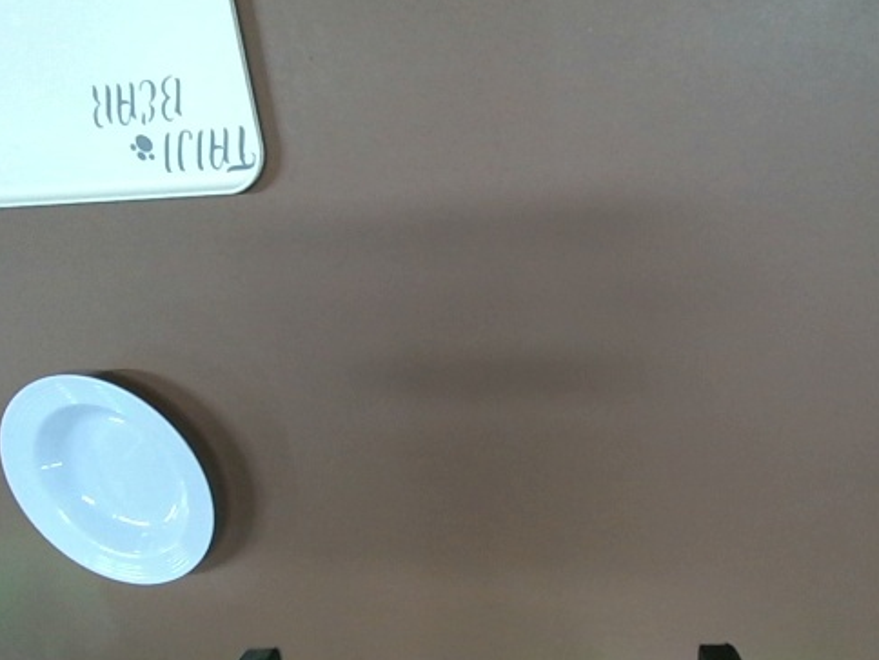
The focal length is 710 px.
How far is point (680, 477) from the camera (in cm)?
56.1
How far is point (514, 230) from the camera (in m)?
0.510
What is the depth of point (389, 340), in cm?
56.7
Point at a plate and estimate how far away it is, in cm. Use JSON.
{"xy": [102, 475], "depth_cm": 68.2}
